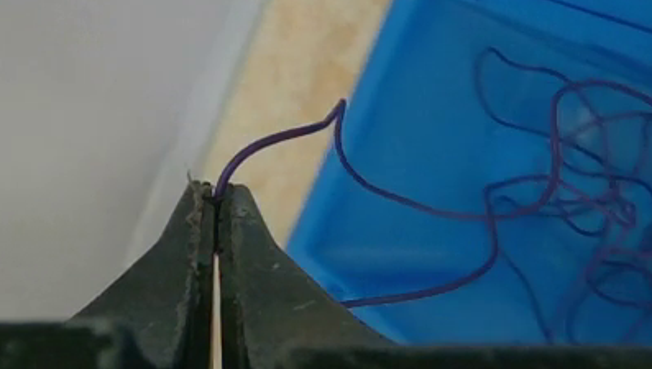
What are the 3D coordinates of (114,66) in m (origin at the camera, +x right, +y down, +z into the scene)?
(-0.159, -0.088, 0.513)

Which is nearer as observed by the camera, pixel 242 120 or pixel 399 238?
pixel 399 238

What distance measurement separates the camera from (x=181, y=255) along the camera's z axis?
10.2 centimetres

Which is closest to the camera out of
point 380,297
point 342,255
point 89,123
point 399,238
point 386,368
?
point 386,368

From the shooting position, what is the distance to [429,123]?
0.351 metres

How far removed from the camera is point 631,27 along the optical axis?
0.812ft

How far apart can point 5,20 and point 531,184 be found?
1.112ft

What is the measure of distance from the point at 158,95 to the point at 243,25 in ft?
0.294

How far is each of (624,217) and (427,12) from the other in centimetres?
13.4

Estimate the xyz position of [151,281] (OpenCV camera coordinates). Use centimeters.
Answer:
(-2.3, 1.2, 9.1)

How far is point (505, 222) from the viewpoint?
39.2cm

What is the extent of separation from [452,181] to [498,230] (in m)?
0.036

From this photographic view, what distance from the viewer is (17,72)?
465 mm

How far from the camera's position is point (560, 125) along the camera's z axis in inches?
14.64

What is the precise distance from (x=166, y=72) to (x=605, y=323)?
352 millimetres

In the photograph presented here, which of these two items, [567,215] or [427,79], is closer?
[427,79]

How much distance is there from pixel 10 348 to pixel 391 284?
1.041 ft

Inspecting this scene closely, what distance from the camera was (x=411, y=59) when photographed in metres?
0.321

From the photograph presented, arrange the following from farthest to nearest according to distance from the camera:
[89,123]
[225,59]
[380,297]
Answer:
[225,59]
[89,123]
[380,297]

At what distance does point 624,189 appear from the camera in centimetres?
35.3

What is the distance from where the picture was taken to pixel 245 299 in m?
0.087

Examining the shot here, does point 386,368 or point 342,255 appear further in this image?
point 342,255

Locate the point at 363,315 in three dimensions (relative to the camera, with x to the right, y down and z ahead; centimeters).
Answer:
(1.4, 5.4, 31.0)
